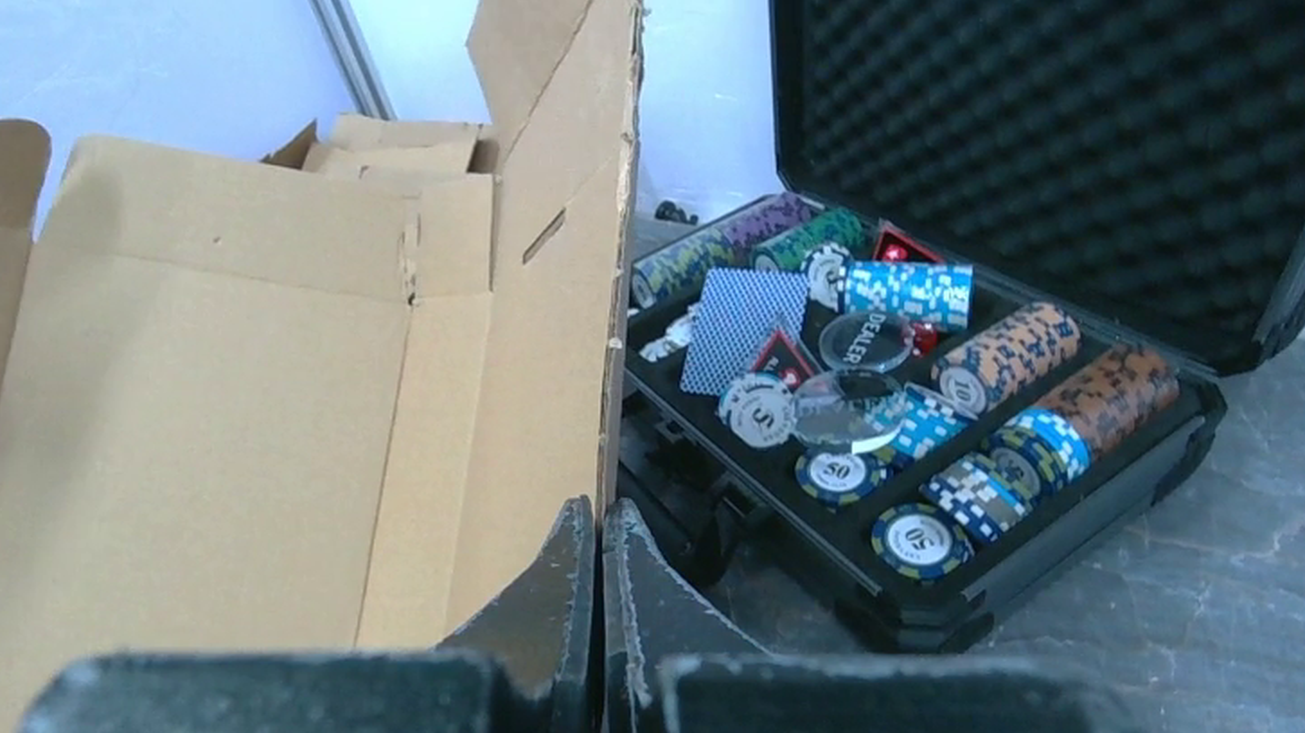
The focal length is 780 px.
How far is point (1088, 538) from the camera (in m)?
0.356
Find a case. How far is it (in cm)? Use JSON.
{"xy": [1113, 144], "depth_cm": 37.7}
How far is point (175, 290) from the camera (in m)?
0.359
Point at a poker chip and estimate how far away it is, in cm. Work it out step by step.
Position in the image: (923, 545)
Opposite edges: (885, 512), (951, 571)
Span in pixels = √((951 − 885)² + (571 − 512)²) = 89 px
Real span ≈ 3.8 cm
Depth = focal length × real span / span in pixels = 780 × 3.8 / 89 = 33.3 cm
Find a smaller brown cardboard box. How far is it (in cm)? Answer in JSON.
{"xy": [256, 392], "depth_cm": 35.8}
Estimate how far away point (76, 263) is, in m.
0.352
